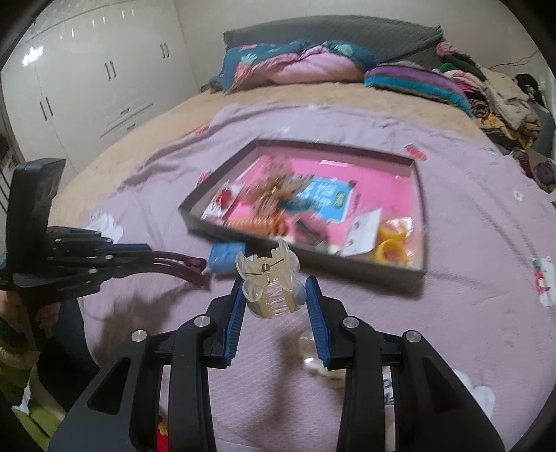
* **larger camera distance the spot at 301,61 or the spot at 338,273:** the spot at 301,61
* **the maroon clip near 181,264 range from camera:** 203 mm
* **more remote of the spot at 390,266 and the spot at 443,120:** the spot at 443,120
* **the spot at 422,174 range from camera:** 300 mm
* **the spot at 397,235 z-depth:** 210 mm
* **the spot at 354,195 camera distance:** 289 mm
